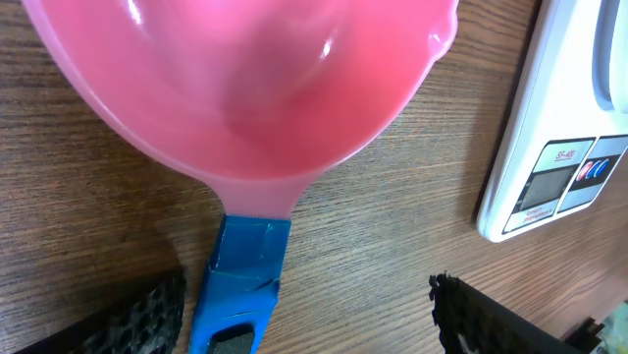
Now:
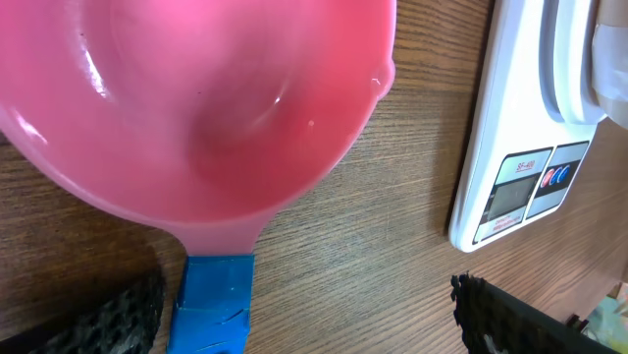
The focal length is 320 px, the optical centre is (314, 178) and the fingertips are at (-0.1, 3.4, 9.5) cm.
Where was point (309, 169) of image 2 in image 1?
[353, 133]
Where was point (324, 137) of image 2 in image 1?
[371, 99]
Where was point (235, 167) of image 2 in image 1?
[275, 127]
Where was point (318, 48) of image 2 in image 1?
[371, 2]
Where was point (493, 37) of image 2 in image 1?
[544, 14]
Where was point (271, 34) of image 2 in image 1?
out of view
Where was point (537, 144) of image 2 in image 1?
[580, 133]
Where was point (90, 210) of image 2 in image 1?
[122, 165]
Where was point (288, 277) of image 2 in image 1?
[314, 253]
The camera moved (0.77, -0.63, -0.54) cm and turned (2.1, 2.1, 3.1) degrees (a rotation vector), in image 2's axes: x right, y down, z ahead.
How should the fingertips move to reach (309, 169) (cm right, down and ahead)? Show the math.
Same point in image 1: (353, 133)
Lens distortion: small
With the camera's turn undone = (353, 133) rotated by (-2.1, -2.1, -3.1) degrees = (339, 143)
Parallax in x = 339 − 309 = 30 px
Pixels from centre = 339 − 314 = 25 px
Depth = (focal length × move right − pixels from centre × move ahead) ÷ parallax = (320 × 0.77 − 25 × (-0.54)) ÷ 30 = (246.4 − (-13.5)) ÷ 30 = 259.9 ÷ 30 = 8.7 cm
Right of the camera = (x − centre x) × depth ÷ focal length = (309 − 314) × 8.7 ÷ 320 = -0.1 cm
Down from the camera = (y − centre y) × depth ÷ focal length = (169 − 178) × 8.7 ÷ 320 = -0.2 cm
From the fingertips = (right, down, depth) − fingertips = (-0.1, -0.2, 8.7) − (-0.1, 3.4, 9.5) = (0.0, -3.6, -0.8) cm
Would closing now pinch that exact spot? no
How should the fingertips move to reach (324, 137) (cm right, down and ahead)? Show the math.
Same point in image 1: (371, 99)
Lens distortion: small
With the camera's turn undone = (371, 99) rotated by (-2.1, -2.1, -3.1) degrees = (355, 109)
Parallax in x = 355 − 324 = 31 px
Pixels from centre = 355 − 314 = 41 px
Depth = (focal length × move right − pixels from centre × move ahead) ÷ parallax = (320 × 0.77 − 41 × (-0.54)) ÷ 31 = (246.4 − (-22.14)) ÷ 31 = 268.54 ÷ 31 = 8.7 cm
Right of the camera = (x − centre x) × depth ÷ focal length = (324 − 314) × 8.7 ÷ 320 = 0.3 cm
Down from the camera = (y − centre y) × depth ÷ focal length = (137 − 178) × 8.7 ÷ 320 = -1.1 cm
From the fingertips = (right, down, depth) − fingertips = (0.3, -1.1, 8.7) − (-0.1, 3.4, 9.5) = (0.4, -4.5, -0.8) cm
Would closing now pinch that exact spot? no
